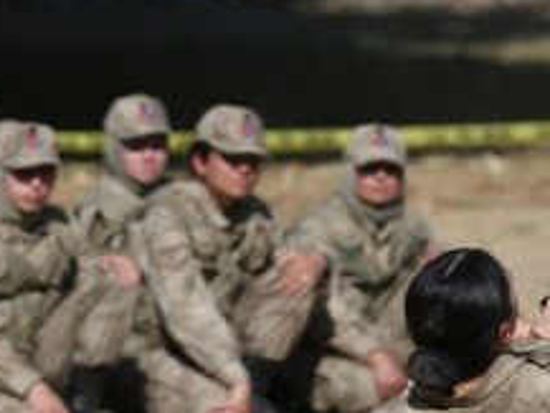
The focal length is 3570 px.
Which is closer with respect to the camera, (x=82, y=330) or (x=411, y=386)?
(x=411, y=386)

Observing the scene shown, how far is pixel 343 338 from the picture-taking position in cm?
1466

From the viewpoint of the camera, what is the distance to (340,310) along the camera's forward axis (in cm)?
1471

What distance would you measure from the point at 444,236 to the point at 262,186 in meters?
2.89

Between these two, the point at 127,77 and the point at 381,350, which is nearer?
the point at 381,350

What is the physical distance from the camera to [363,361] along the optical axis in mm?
14626

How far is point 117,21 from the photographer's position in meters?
35.9

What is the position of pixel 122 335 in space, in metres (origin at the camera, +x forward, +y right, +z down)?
(14.25, -0.61, 0.51)

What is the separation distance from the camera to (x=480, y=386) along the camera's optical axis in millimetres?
8246

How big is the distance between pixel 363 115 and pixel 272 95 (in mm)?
1613

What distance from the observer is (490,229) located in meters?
20.5

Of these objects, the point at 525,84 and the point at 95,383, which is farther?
the point at 525,84

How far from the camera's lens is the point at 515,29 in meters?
35.9

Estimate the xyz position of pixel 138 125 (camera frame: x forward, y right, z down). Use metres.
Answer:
(14.65, -0.56, -0.33)

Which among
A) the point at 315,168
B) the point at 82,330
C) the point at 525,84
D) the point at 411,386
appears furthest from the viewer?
the point at 525,84

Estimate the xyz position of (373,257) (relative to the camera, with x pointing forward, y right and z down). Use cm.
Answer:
(1488, 41, 21)

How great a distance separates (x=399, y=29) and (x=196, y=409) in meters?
21.7

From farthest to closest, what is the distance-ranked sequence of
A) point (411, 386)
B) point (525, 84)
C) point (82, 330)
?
point (525, 84)
point (82, 330)
point (411, 386)

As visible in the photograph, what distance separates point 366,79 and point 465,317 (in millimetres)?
21873

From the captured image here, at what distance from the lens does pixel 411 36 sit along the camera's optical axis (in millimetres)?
34619

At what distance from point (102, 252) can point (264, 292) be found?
2.26ft

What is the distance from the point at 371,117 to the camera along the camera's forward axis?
27.4 metres

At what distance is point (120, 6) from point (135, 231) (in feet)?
76.3
